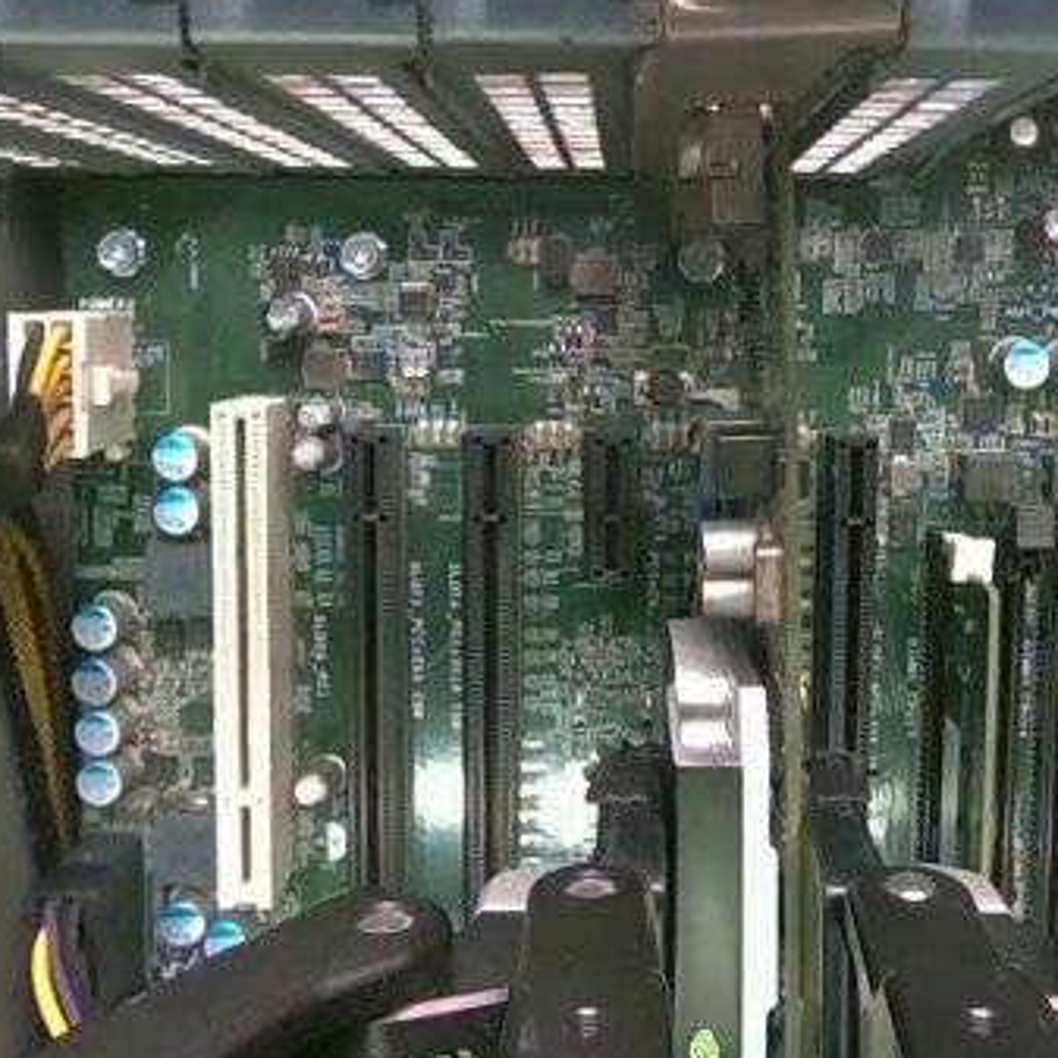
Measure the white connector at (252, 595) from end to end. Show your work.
Physical span ≈ 8.6 cm
Edge pixels: (250, 397), (256, 908)
Span in the image = √((256 - 250)² + (908 - 397)²) = 511 px
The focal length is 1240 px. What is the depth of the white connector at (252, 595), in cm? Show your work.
Distance = focal length · physical span / span in the image = 1240 · 8.6 / 511 = 20.9 cm
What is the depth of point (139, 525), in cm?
21.6
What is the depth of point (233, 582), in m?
0.20
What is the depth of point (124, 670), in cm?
21.3
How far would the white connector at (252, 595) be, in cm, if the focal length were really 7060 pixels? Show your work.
Distance = focal length · physical span / span in the image = 7060 · 8.6 / 511 = 118.8 cm
